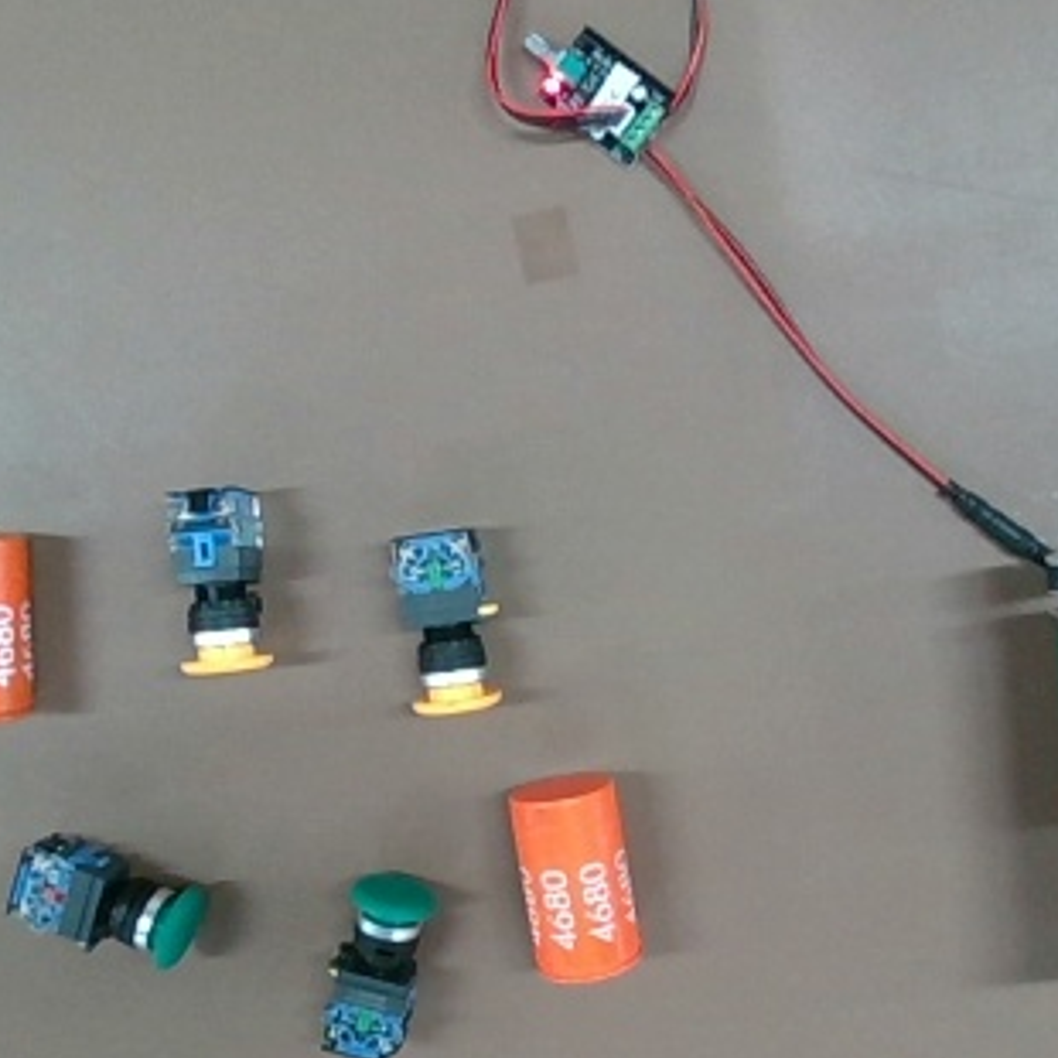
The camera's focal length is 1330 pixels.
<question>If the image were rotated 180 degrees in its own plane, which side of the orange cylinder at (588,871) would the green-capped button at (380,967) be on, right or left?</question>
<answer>Right</answer>
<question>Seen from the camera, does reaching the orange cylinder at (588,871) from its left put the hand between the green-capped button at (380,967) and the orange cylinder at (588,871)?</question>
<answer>Yes</answer>
